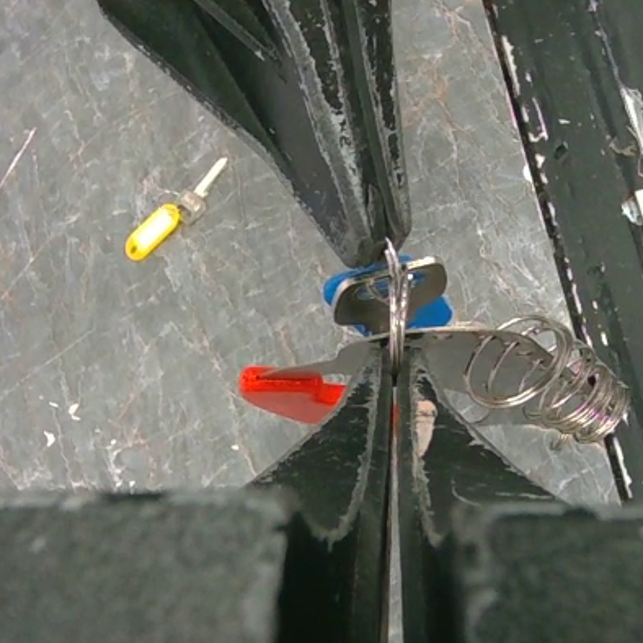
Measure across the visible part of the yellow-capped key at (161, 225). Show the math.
Actual span ~ 7.7 cm
Endpoints: (126, 254), (212, 185)
Span in the image = sqrt((212 - 126)**2 + (254 - 185)**2) = 110 px
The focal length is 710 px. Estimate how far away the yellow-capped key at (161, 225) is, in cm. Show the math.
Depth = focal length * actual span / span in the image = 710 * 7.7 / 110 = 49.7 cm
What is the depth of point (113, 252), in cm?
50.1
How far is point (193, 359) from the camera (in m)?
0.454
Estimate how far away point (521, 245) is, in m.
0.411
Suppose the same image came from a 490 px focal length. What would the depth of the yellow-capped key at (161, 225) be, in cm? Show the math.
Depth = focal length * actual span / span in the image = 490 * 7.7 / 110 = 34.3 cm
